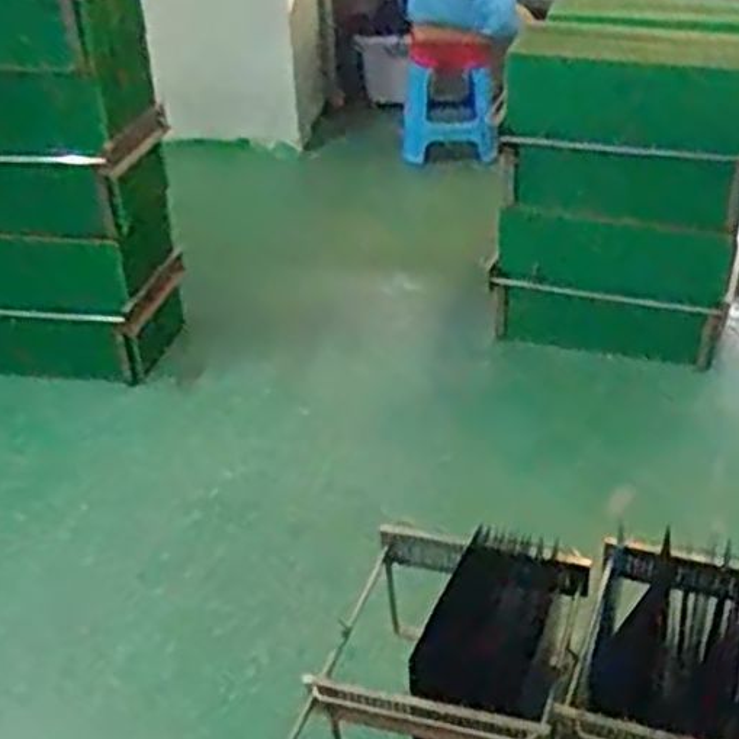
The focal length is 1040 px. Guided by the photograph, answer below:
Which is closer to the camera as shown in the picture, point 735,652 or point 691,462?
point 735,652

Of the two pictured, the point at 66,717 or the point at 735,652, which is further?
the point at 66,717

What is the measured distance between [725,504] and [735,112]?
1.07m

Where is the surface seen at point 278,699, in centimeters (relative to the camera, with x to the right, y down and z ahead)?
(-17.8, 65.4, 205.1)

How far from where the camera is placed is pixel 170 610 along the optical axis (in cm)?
233.0

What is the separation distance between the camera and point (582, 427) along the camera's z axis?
2681 mm

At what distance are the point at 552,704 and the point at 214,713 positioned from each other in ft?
2.38

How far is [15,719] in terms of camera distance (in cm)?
219.1

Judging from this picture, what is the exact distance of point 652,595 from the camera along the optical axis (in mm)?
1912

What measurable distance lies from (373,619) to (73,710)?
0.65 meters

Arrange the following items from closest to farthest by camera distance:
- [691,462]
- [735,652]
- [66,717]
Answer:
[735,652], [66,717], [691,462]

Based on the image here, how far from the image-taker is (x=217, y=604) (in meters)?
2.32

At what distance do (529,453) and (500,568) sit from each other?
2.161 ft

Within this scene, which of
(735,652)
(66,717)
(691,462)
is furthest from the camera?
(691,462)

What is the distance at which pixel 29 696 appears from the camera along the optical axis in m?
2.25

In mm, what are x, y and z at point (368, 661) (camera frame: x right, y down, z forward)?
(-1, 591, 2084)

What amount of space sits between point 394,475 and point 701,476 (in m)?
0.76

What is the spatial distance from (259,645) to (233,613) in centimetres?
11.7

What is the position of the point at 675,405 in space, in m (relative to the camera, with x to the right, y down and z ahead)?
(0.849, 0.100, 2.818)

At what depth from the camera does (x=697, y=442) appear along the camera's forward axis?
103.33 inches

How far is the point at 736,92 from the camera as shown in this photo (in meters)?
2.71

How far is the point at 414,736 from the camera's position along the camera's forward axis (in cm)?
184.8
